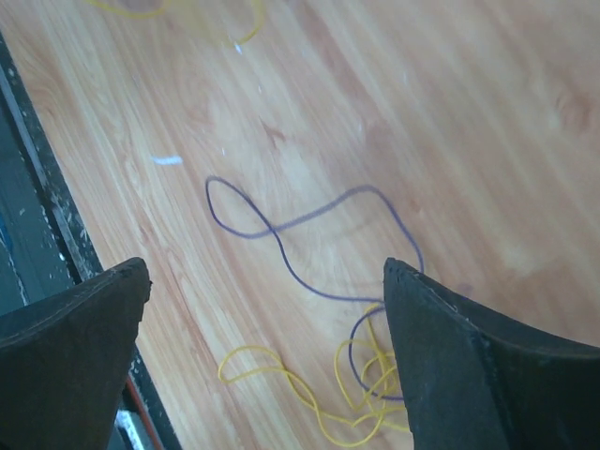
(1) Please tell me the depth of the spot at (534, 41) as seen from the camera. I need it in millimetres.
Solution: 236
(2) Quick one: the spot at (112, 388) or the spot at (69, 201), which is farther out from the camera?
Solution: spot at (69, 201)
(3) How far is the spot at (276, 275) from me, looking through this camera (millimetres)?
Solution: 297
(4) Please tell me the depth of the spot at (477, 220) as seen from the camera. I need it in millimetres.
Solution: 249
